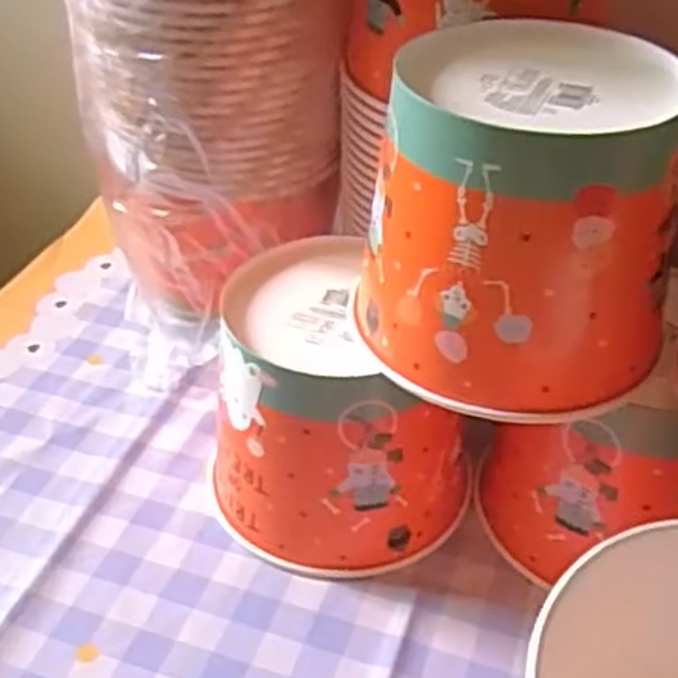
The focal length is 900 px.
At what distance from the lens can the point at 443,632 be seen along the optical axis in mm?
487

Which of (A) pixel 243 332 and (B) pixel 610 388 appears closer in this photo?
(B) pixel 610 388

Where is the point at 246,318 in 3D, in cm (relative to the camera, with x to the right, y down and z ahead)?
(-5.1, -1.1, 50.1)

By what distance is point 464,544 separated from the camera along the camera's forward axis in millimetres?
533

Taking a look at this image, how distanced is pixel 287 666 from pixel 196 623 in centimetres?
5.8

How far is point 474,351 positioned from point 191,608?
22.3cm

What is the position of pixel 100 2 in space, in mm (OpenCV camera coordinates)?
(-137, -194, 518)

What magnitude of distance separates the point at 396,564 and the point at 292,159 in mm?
259

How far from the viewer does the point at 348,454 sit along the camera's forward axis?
1.545 feet

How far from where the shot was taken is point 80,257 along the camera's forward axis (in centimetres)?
77.8

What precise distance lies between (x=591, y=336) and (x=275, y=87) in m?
0.26

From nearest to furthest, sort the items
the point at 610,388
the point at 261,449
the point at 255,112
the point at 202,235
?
the point at 610,388, the point at 261,449, the point at 255,112, the point at 202,235

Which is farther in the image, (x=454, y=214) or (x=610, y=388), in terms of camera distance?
(x=610, y=388)

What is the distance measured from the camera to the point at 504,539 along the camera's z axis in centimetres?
52.6

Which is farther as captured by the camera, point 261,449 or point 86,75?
point 86,75

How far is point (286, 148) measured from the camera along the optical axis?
571 millimetres

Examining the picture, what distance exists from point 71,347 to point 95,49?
23.7 centimetres

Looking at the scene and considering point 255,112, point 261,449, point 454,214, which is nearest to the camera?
point 454,214

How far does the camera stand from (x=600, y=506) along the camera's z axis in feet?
1.52

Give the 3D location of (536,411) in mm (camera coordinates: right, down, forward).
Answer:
(92, 34, 417)

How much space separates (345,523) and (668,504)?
0.17 m

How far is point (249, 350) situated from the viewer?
0.48 m

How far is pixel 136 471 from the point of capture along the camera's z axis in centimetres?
58.3
